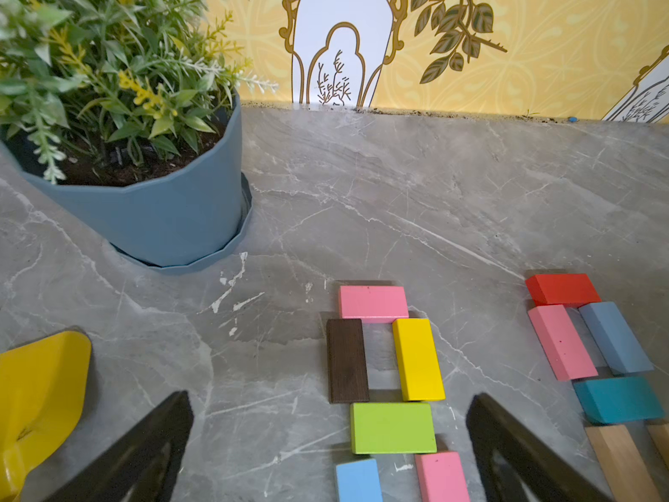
For alignment with the yellow toy scoop at (31, 401), the direction of travel is left.
In the photo, the red block at (552, 289) is found to the right of the gripper.
From where the picture was taken, the yellow toy scoop at (31, 401) is about 7.2 inches away.
The side of the gripper that the pink block at (572, 365) is on is the right.
